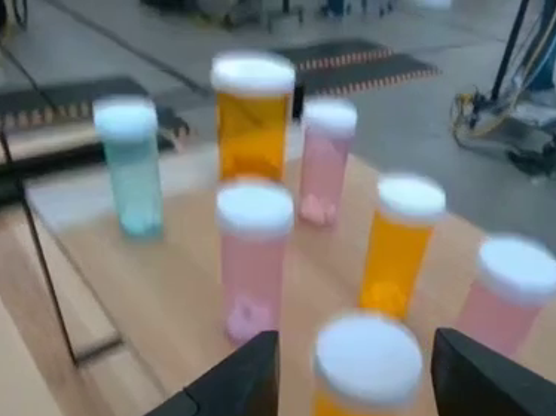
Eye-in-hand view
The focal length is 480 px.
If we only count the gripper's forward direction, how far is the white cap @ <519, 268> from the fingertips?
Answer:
4.5 cm
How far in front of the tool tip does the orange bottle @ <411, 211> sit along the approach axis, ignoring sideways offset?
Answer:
7.9 cm
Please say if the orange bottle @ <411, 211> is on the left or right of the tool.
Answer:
Right
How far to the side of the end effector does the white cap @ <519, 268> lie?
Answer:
5.4 cm to the right
